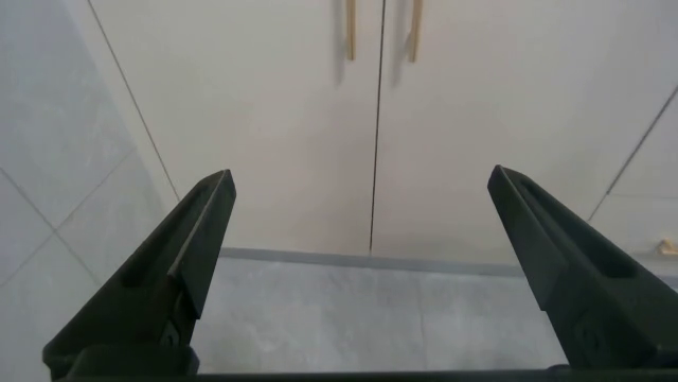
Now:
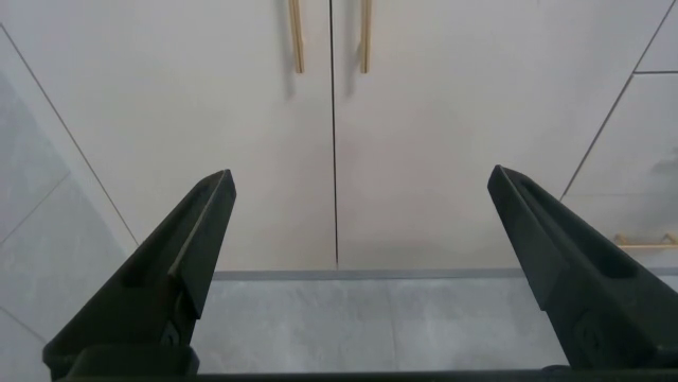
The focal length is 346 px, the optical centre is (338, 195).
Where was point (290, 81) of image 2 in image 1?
[341, 67]
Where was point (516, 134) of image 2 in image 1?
[558, 129]
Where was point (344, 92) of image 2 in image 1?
[391, 81]
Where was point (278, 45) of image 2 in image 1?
[332, 34]
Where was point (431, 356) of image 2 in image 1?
[458, 346]
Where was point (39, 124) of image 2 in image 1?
[114, 101]
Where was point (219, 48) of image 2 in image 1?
[279, 35]
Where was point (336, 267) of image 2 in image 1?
[369, 254]
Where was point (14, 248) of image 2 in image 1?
[89, 209]
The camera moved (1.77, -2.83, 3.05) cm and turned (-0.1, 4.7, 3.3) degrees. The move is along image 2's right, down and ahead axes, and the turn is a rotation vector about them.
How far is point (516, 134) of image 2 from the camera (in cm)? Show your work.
In image 1: (558, 129)
Lens distortion: small
With the camera's turn undone = (558, 129) rotated by (0.1, -4.7, -3.3) degrees = (516, 120)
Shift in y = 120 - 134 = -14 px
Pixels from centre = 120 - 195 = -75 px
Depth = (focal length * move down - pixels from centre * move ahead) / shift = (346 * (-2.83) - (-75) * 3.05) / (-14) = (-979.18 - (-228.75)) / (-14) = -750.43 / (-14) = 53.6 cm
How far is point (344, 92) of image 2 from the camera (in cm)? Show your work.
In image 1: (391, 81)
Lens distortion: small
With the camera's turn undone = (391, 81) rotated by (0.1, -4.7, -3.3) degrees = (356, 79)
Shift in y = 79 - 92 = -13 px
Pixels from centre = 79 - 195 = -116 px
Depth = (focal length * move down - pixels from centre * move ahead) / shift = (346 * (-2.83) - (-116) * 3.05) / (-13) = (-979.18 - (-353.8)) / (-13) = -625.38 / (-13) = 48.1 cm
